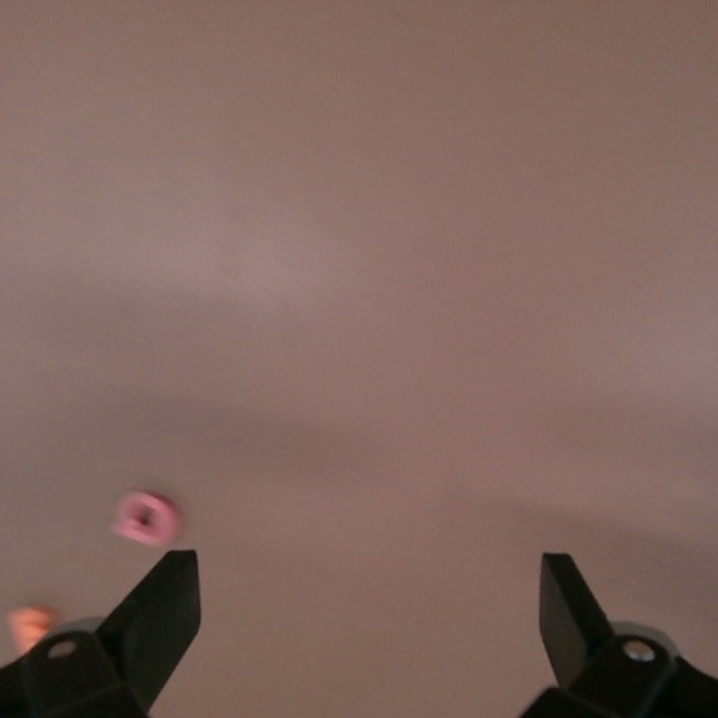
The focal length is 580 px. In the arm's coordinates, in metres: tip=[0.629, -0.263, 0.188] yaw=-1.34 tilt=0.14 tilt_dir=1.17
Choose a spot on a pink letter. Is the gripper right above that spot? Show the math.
Pink letter: pixel (144, 518)
Going straight down, the gripper lands at: (426, 464)
Error right in the picture ≈ -0.186 m
Error up in the picture ≈ -0.035 m
Picture right, in the arm's axes = (cos(yaw), sin(yaw)) = (cos(-1.34), sin(-1.34)) = (0.229, -0.973)
Picture up, in the arm's axes = (-sin(yaw), cos(yaw)) = (0.973, 0.229)
Move = error right × picture right + error up × picture up = -0.186 × (0.229, -0.973) + (-0.035) × (0.973, 0.229) = (-0.077, 0.173) m
New position = tip + move = (0.629, -0.263) + (-0.077, 0.173) = (0.552, -0.090) m
Length of the move = √((-0.077)² + 0.173²) = 0.189 m
Lined up (within 0.02 m)? 0.189 ≥ 0.02, so no
